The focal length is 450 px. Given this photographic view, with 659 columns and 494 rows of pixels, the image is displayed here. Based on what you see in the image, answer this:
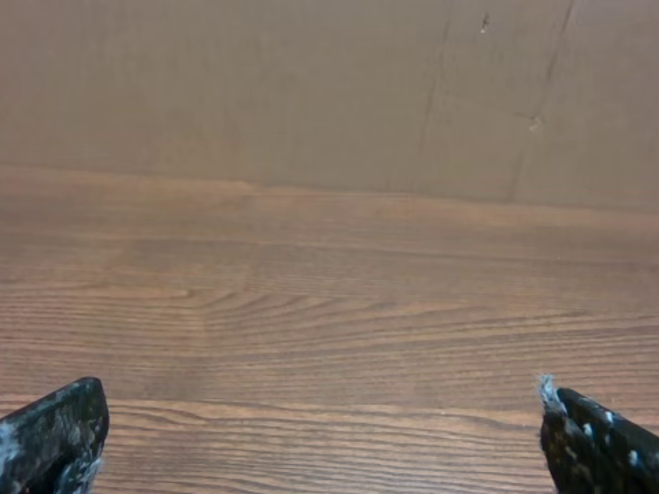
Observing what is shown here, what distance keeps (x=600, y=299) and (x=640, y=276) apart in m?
0.089

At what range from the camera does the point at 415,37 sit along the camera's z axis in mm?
536

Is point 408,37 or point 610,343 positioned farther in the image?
point 408,37

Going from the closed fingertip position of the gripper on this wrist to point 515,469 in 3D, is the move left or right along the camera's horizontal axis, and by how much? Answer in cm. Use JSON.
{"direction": "right", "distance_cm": 11.5}

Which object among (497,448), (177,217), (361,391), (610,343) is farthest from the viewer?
(177,217)

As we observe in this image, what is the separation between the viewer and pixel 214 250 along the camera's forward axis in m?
0.455

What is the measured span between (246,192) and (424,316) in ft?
0.981

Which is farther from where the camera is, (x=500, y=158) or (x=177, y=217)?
(x=500, y=158)

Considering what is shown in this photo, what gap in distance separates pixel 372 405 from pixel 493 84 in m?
0.448

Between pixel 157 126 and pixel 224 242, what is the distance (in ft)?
0.710

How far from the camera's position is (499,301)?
16.71 inches

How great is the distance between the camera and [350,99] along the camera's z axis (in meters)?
0.569

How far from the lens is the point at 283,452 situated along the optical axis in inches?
10.54

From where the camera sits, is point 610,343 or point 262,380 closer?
point 262,380

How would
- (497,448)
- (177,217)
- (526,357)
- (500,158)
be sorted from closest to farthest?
(497,448)
(526,357)
(177,217)
(500,158)

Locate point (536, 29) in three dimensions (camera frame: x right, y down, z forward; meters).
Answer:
(0.250, -0.264, 0.536)

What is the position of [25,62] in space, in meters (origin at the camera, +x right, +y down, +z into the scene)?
(-0.367, -0.223, 0.536)

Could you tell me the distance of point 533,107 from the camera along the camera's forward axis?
1.909 ft

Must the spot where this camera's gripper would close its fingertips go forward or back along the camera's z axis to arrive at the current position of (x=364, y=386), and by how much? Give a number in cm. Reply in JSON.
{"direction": "forward", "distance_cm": 22.3}

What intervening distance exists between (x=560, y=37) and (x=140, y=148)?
0.550 metres

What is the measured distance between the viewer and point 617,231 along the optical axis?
23.13 inches

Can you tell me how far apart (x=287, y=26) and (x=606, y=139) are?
1.479ft

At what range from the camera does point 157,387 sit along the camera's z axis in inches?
11.77

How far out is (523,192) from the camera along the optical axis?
641 millimetres

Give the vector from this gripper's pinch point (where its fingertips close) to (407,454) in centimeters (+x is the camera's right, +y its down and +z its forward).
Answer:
(4.8, 9.4, 17.8)

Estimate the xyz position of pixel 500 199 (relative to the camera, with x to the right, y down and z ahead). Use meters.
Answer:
(0.247, -0.068, 0.643)

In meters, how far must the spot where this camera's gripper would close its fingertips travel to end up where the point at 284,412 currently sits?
0.213
